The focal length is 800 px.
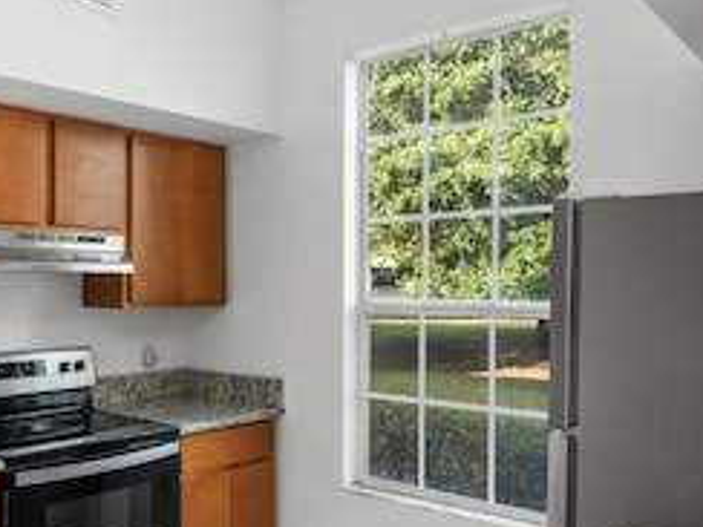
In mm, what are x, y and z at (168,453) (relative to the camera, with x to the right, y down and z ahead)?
(-679, 696, 2808)

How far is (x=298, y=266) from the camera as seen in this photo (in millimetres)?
3362

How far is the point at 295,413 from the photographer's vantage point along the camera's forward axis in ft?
11.0

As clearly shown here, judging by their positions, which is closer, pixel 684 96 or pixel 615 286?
pixel 615 286

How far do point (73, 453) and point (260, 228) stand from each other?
4.54 feet

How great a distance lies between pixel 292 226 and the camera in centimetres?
339

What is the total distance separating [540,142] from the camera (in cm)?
291

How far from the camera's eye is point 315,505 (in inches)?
130

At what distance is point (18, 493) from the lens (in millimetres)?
2281

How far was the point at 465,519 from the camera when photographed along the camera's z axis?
2.94 m

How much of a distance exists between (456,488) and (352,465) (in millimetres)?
427

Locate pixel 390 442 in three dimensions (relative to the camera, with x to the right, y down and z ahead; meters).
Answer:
(0.12, 0.71, 3.23)

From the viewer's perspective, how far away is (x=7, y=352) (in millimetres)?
2918

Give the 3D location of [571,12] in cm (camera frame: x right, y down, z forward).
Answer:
(67, -80, 278)

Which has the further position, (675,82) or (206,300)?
(206,300)

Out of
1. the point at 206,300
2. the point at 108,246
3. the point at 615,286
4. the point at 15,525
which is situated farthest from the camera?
the point at 206,300

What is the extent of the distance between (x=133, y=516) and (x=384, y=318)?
1242mm

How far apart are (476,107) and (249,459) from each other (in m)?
1.64

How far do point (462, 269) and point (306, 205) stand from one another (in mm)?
703

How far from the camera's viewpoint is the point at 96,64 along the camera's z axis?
2609 mm

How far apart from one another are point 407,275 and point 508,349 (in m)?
0.48

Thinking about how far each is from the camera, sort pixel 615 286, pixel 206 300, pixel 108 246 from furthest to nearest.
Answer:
pixel 206 300 > pixel 108 246 > pixel 615 286

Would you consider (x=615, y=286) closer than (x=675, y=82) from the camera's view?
Yes
